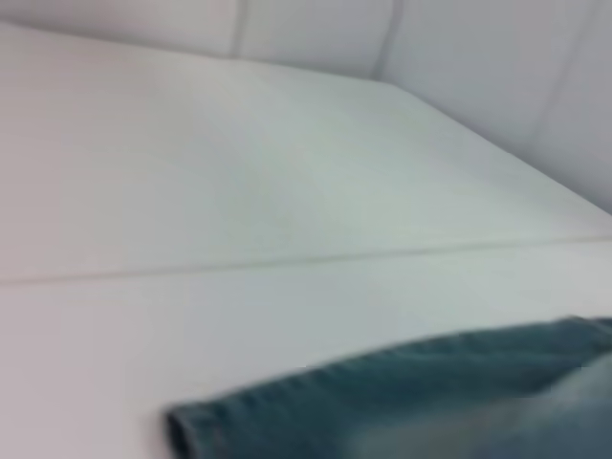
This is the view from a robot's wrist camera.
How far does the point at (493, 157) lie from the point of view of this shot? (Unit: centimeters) 97
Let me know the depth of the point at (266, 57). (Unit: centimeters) 103
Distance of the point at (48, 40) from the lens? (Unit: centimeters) 77
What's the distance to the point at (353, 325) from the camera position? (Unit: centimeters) 43
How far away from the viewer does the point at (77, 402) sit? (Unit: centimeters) 30
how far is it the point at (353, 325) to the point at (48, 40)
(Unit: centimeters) 60
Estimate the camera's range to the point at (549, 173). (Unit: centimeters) 99
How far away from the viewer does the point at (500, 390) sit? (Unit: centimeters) 39
